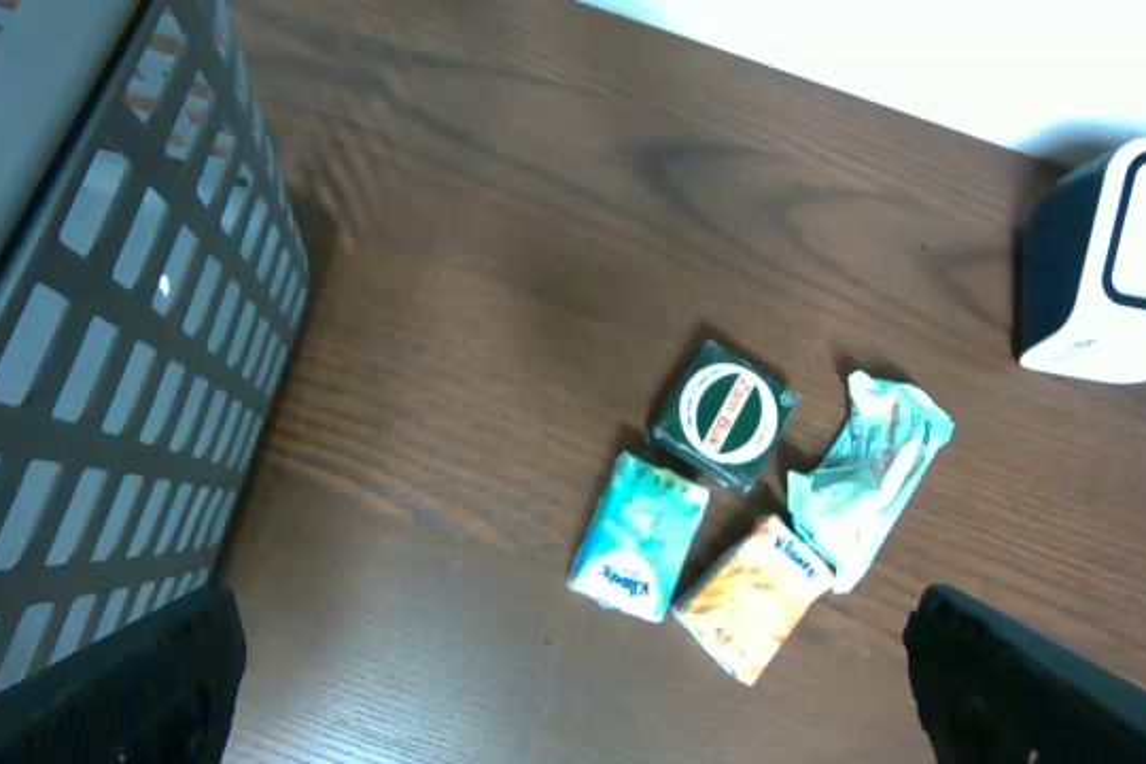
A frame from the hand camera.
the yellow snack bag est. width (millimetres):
50
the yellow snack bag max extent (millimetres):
76
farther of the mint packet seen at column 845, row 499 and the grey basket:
mint packet
